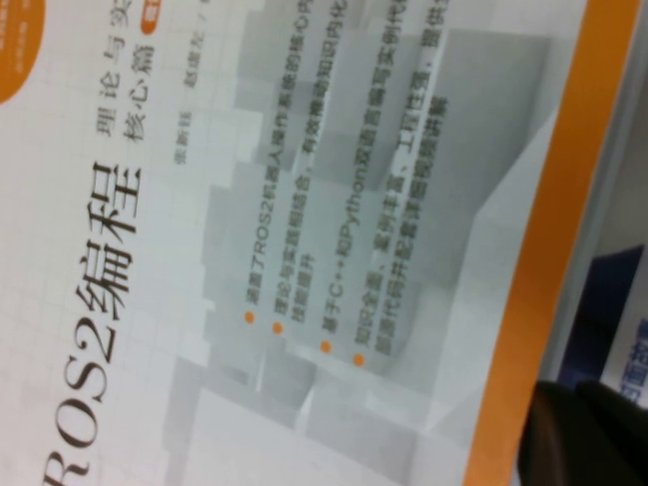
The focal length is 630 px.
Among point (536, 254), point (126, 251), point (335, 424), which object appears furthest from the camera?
point (126, 251)

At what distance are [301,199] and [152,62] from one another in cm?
5.5

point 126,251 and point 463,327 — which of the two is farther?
point 126,251

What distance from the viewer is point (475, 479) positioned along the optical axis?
0.125 m

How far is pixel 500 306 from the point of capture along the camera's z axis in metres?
0.121

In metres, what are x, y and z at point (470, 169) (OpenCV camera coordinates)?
(0.028, -0.014, 0.124)

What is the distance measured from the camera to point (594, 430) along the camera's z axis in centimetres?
9.4

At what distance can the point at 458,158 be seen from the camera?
125 millimetres

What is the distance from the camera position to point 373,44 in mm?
135

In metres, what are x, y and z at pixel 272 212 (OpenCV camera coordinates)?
(-0.012, -0.007, 0.145)

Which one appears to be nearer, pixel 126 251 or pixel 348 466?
pixel 348 466

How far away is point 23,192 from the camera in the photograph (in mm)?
184

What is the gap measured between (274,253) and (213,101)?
0.040m

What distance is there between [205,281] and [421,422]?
2.43 inches

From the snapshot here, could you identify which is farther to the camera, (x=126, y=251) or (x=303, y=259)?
(x=126, y=251)

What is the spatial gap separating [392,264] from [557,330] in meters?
0.045

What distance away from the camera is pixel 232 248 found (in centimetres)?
15.0

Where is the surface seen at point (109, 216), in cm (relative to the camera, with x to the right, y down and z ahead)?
(-5.7, -0.7, 16.9)

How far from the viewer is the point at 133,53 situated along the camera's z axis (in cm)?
16.3

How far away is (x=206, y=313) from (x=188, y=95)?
5.3 cm

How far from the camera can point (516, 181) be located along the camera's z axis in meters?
0.120

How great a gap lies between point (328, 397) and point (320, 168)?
0.166 ft

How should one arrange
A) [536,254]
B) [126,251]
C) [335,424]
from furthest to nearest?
[126,251] > [335,424] > [536,254]
